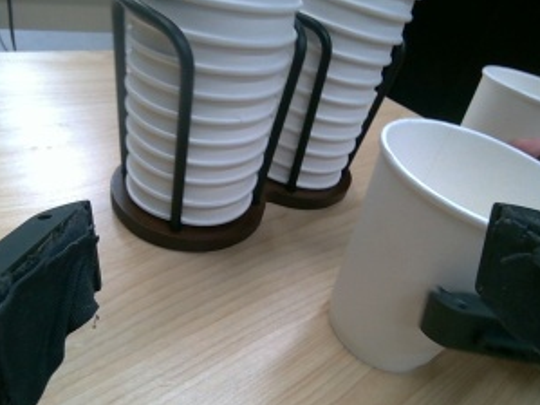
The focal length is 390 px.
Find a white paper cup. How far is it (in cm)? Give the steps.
Location: (450, 170)
Endpoints: (331, 300), (525, 155)
Span in the image = sqrt((525 - 331)**2 + (300 - 155)**2) = 242 px
Actual span ~ 11.8 cm
Distance = focal length * actual span / span in the image = 390 * 11.8 / 242 = 19.0 cm
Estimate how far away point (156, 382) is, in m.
0.17
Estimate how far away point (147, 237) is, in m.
0.24
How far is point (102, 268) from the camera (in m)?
0.22
